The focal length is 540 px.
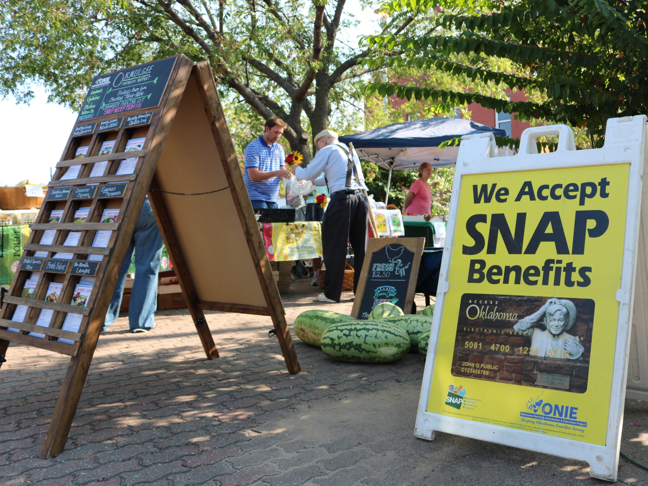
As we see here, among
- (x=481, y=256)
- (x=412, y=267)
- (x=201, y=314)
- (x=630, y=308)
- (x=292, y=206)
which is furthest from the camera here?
(x=292, y=206)

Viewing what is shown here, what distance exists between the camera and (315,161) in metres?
6.70

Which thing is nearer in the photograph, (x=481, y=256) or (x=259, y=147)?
(x=481, y=256)

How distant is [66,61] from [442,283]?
14307mm

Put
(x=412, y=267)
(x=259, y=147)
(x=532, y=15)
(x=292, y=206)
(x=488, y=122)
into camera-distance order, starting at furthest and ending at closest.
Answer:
(x=488, y=122), (x=292, y=206), (x=259, y=147), (x=412, y=267), (x=532, y=15)

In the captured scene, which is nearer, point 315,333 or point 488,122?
point 315,333

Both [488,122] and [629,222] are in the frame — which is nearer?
[629,222]

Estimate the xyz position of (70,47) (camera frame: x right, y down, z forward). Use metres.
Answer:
(-6.52, -5.03, 14.02)

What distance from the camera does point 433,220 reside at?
1102 cm

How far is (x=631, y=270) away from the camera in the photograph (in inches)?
92.7

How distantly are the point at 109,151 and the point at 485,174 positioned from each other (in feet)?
7.27

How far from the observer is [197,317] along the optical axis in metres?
4.37

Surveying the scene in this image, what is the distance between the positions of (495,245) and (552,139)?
227cm

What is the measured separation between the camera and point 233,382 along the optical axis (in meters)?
3.87

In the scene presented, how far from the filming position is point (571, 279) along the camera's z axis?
98.8 inches

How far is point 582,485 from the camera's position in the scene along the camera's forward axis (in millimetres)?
2255

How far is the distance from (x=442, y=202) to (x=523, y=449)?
21941mm

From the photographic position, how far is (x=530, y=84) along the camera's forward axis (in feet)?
14.2

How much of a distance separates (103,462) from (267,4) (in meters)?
16.0

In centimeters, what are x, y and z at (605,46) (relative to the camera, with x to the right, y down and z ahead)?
(183, -128, 349)

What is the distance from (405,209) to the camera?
10.0m

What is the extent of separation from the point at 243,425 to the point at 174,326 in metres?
3.21

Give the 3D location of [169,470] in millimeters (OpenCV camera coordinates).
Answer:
(-704, 1038, 2479)
